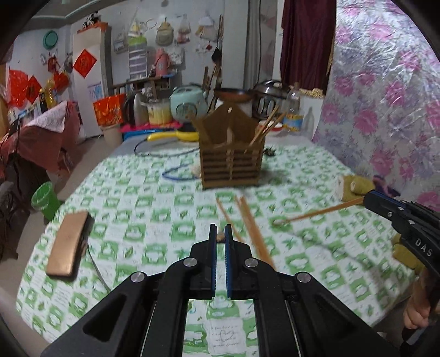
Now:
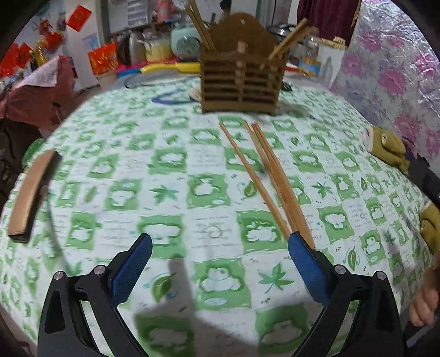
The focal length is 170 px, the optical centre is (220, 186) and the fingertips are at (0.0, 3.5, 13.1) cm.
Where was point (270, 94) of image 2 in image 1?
[253, 171]
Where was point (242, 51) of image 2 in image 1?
[230, 142]
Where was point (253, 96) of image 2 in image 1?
[240, 174]
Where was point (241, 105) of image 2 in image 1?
[232, 182]
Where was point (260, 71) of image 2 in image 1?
[245, 156]
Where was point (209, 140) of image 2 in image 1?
[209, 215]
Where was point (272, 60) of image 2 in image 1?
[253, 145]
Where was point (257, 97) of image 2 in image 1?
[243, 175]
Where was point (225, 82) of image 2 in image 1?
[219, 167]
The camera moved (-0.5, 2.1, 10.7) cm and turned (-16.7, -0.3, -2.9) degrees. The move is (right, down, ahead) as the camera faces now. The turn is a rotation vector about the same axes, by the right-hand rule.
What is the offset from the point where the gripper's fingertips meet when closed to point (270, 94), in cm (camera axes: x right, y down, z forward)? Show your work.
Match in image 1: (253, 171)
Lens distortion: too large to triangulate
Estimated depth ≈ 26.5 cm
Right of the camera ≈ 8.9 cm
Down from the camera ≈ -16.7 cm
Offset = (right, down, depth) - fingertips = (8.9, -16.7, 26.5) - (0.0, 3.5, 13.1) = (8.9, -20.2, 13.4) cm
Would the fingertips close on that exact spot? no
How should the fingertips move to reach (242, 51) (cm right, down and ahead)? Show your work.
Match in image 1: (230, 142)
Lens distortion: too large to triangulate
Estimated depth ≈ 20.4 cm
Right of the camera ≈ 3.5 cm
Down from the camera ≈ -21.5 cm
Offset = (right, down, depth) - fingertips = (3.5, -21.5, 20.4) - (0.0, 3.5, 13.1) = (3.5, -25.0, 7.3) cm
Would the fingertips close on that exact spot? no
